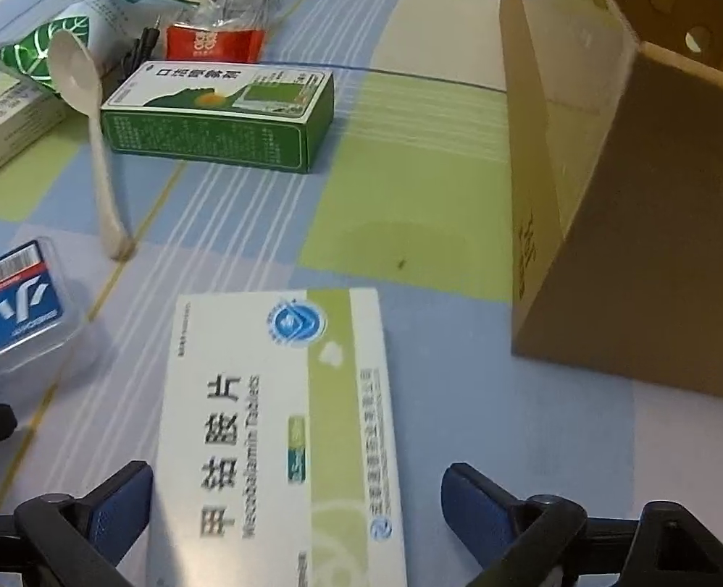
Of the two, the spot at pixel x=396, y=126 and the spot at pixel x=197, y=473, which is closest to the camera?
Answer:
The spot at pixel x=197, y=473.
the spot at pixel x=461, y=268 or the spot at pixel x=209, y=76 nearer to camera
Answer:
The spot at pixel x=461, y=268.
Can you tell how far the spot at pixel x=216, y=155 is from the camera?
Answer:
261 mm.
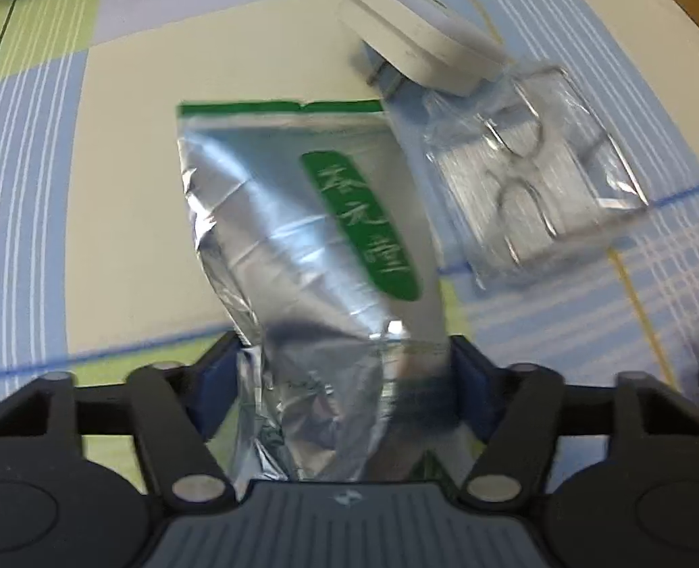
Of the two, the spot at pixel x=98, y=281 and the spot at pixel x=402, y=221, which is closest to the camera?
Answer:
The spot at pixel x=402, y=221.
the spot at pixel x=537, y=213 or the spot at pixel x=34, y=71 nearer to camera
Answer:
The spot at pixel x=537, y=213.
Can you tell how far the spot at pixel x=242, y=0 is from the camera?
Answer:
235 mm.
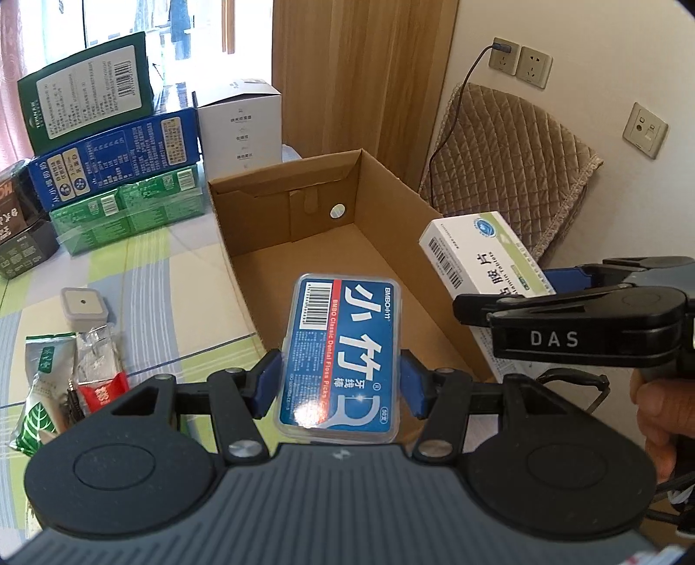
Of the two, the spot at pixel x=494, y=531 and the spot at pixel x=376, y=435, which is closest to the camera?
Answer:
The spot at pixel x=494, y=531.
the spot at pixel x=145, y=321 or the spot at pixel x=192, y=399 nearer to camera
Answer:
The spot at pixel x=192, y=399.
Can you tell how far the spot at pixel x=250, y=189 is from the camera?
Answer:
371 mm.
